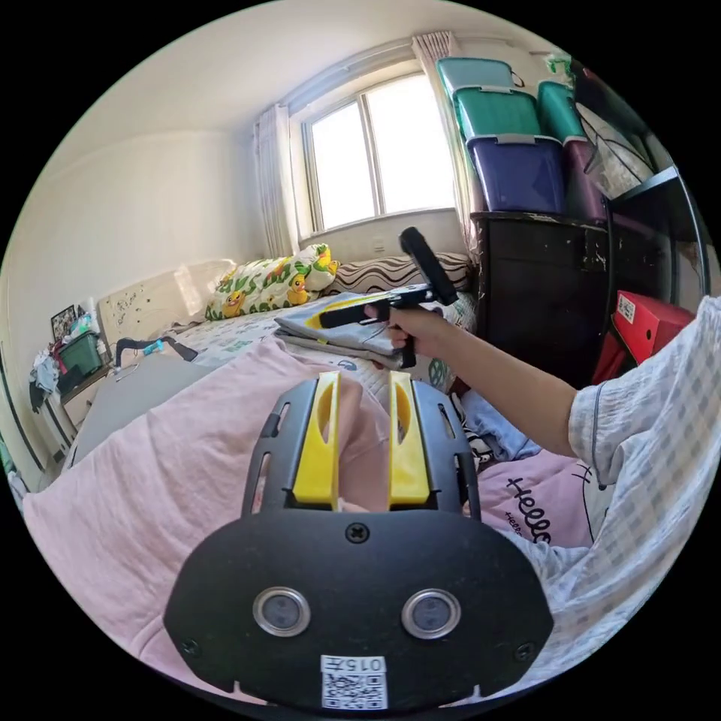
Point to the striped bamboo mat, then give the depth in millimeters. No striped bamboo mat in view, so I can't say.
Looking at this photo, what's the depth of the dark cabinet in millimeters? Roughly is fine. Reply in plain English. From where the picture was taken, the dark cabinet is about 685 mm away.
